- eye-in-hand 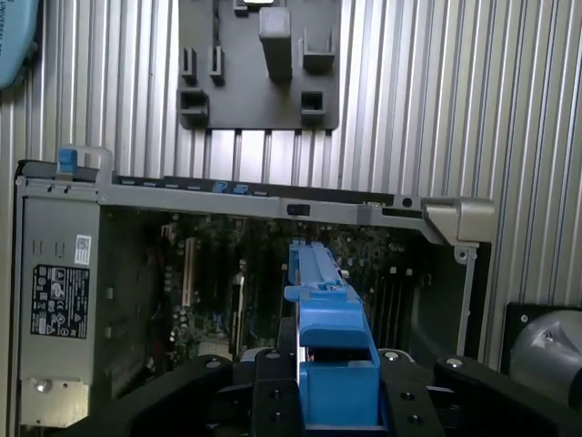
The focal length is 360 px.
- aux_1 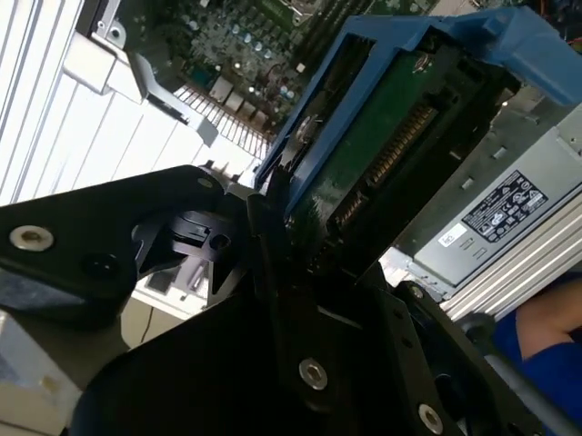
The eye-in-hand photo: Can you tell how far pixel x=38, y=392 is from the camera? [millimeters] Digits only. 326
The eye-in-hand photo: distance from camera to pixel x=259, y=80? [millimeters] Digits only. 460
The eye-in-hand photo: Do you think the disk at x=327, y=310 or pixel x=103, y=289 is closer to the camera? disk at x=327, y=310
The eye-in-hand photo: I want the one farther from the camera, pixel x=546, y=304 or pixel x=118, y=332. pixel x=546, y=304
